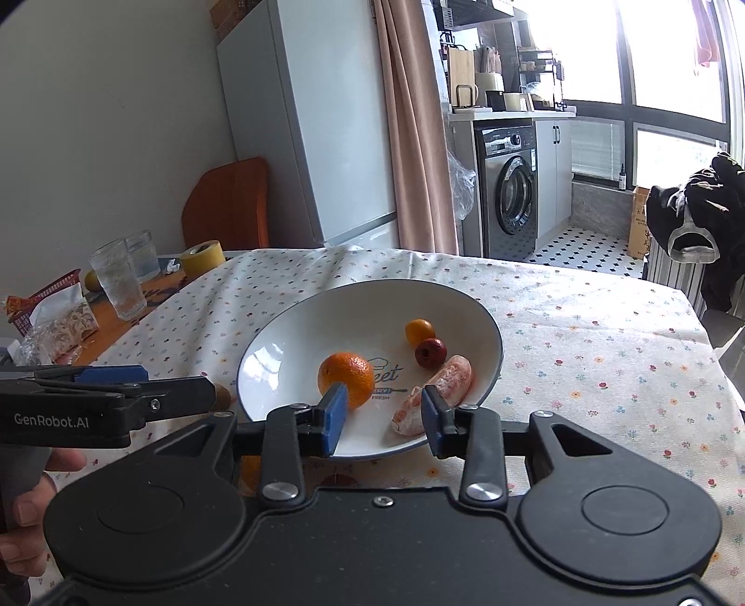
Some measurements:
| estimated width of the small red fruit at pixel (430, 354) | 2.5 cm |
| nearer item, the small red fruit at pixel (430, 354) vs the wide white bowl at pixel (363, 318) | the small red fruit |
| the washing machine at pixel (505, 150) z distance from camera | 154.2 cm |
